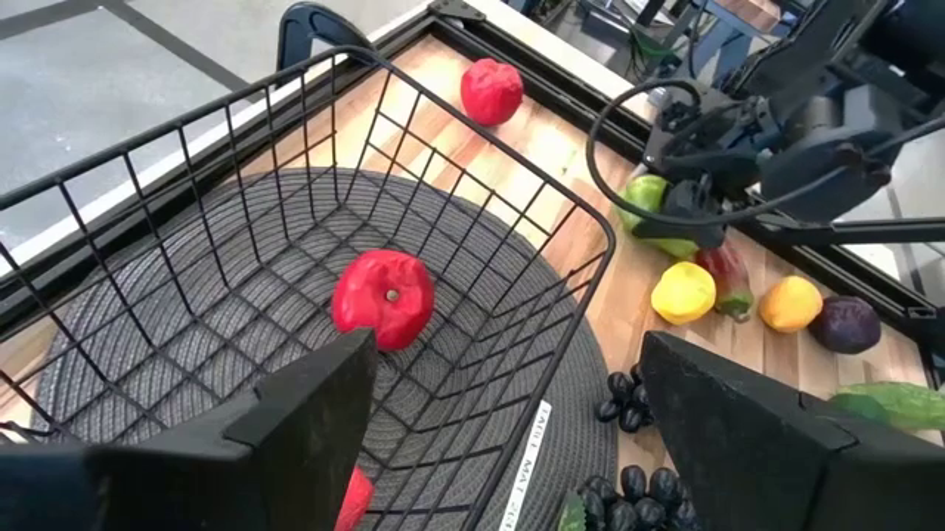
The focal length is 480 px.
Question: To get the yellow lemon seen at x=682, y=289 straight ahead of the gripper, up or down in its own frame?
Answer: down

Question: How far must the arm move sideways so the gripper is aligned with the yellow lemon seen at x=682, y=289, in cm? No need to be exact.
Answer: right by 18 cm

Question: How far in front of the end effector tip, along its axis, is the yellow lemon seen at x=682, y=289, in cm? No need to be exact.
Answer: ~31 cm

